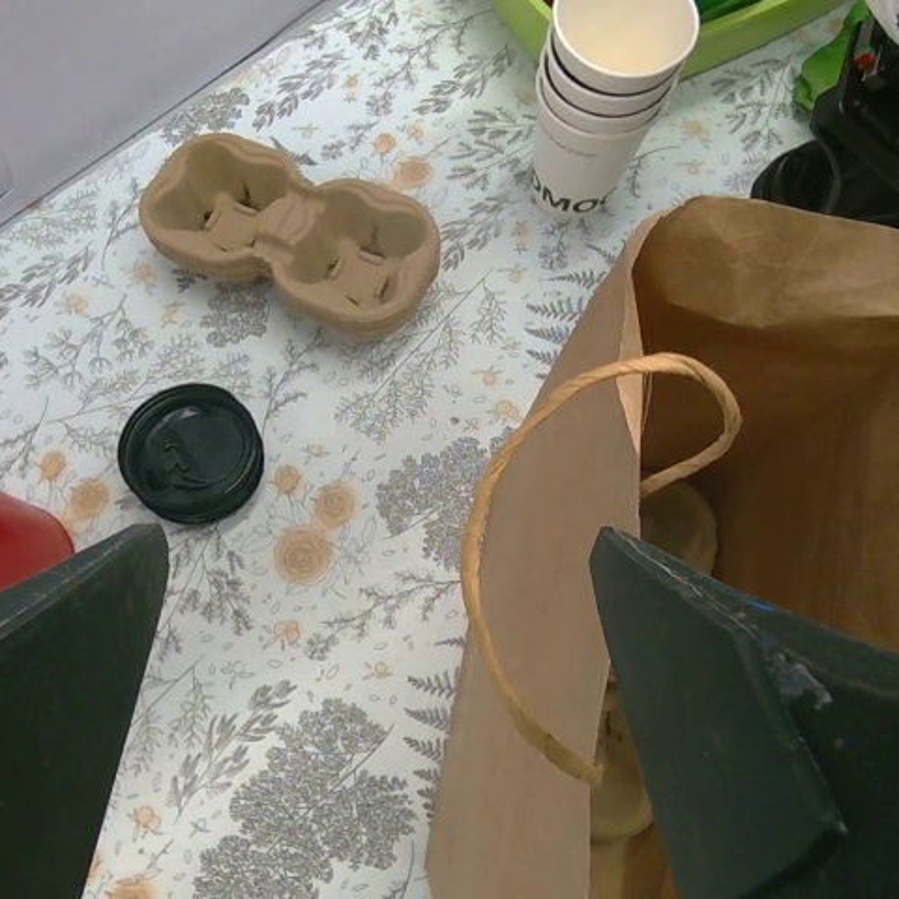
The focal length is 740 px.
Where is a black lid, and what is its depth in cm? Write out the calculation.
Position in the image: (190, 448)
Endpoints: (144, 405), (243, 504)
Size in the image = √((243 − 144)² + (504 − 405)²) = 140 px
Actual size ≈ 9.6 cm
Depth = focal length × actual size / size in the image = 740 × 9.6 / 140 = 50.7 cm
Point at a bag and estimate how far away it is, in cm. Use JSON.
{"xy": [853, 336], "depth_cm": 26.2}
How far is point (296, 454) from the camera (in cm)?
53.0
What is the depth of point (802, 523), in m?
0.322
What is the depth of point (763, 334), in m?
0.271
